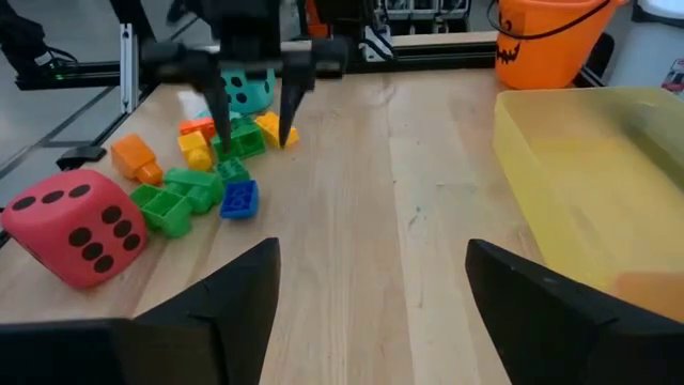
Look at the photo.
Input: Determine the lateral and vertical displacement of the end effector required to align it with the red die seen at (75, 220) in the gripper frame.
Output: left 22.7 centimetres; down 6.1 centimetres
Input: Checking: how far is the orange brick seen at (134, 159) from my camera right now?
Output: 38.9 centimetres
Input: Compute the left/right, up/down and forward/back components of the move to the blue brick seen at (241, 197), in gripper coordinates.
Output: left 11.9 centimetres; down 7.4 centimetres; forward 24.1 centimetres
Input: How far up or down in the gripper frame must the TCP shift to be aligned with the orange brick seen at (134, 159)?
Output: down 4.5 centimetres
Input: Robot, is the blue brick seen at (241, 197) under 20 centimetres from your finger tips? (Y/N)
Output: N
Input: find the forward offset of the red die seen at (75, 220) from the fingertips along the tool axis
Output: 15.4 centimetres
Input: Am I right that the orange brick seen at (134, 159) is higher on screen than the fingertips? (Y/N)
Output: Y
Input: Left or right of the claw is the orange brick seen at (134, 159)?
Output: left
